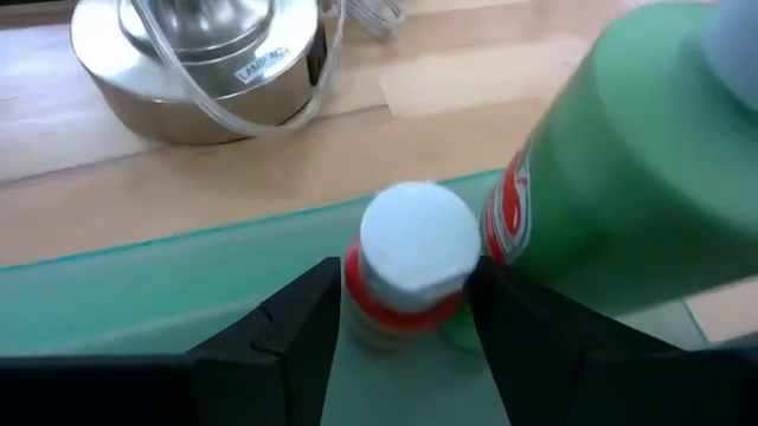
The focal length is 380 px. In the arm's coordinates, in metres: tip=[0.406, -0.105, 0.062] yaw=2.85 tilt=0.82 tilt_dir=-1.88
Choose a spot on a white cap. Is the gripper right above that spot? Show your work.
White cap: pixel (412, 256)
Going straight down, the gripper lands at: (413, 275)
Gap right in the image ≈ -0.003 m
Gap up in the image ≈ -0.001 m
Image right, in the arm's axes = (cos(yaw), sin(yaw)) = (cos(2.85), sin(2.85)) = (-0.958, 0.287)
Image up, in the arm's axes = (-sin(yaw), cos(yaw)) = (-0.287, -0.958)
Move = gap right × image right + gap up × image up = -0.003 × (-0.958, 0.287) + (-0.001) × (-0.287, -0.958) = (0.003, 0.000) m
New position = tip + move = (0.406, -0.105) + (0.003, 0.000) = (0.409, -0.105) m
Distance to move = √(0.003² + 0.000²) = 0.003 m
Lined up (within 0.02 m)? 0.003 < 0.02, so yes
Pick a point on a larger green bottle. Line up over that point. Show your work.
Larger green bottle: pixel (641, 166)
Going straight down, the gripper lands at: (413, 275)
Gap right in the image ≈ 0.028 m
Gap up in the image ≈ 0.000 m
Image right, in the arm's axes = (cos(yaw), sin(yaw)) = (cos(2.85), sin(2.85)) = (-0.958, 0.287)
Image up, in the arm's axes = (-sin(yaw), cos(yaw)) = (-0.287, -0.958)
Move = gap right × image right + gap up × image up = 0.028 × (-0.958, 0.287) + 0.000 × (-0.287, -0.958) = (-0.027, 0.008) m
New position = tip + move = (0.406, -0.105) + (-0.027, 0.008) = (0.379, -0.097) m
Distance to move = √((-0.027)² + 0.008²) = 0.028 m
Lined up before the move (within 0.02 m)? 0.028 ≥ 0.02, so no
